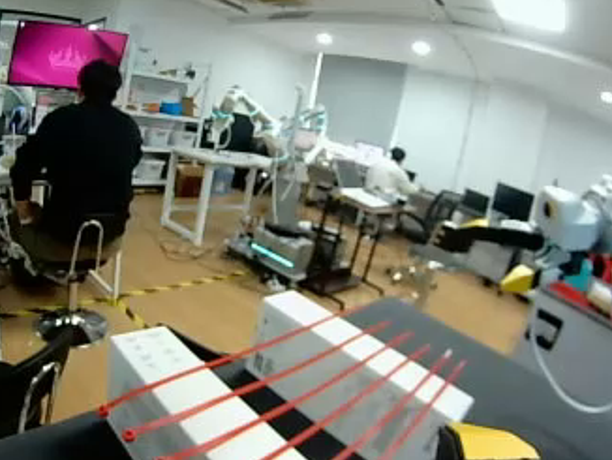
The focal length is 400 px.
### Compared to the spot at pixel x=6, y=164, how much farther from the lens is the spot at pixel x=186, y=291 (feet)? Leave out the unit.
3.4

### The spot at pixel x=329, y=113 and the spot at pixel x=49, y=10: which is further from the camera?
spot at pixel x=329, y=113

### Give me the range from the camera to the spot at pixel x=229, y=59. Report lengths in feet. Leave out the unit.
16.8

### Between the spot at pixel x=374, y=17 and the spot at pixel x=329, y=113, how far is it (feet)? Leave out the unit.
8.3

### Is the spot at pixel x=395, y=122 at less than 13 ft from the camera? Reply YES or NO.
NO

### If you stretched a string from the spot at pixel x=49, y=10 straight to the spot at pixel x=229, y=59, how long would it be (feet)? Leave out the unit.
9.0

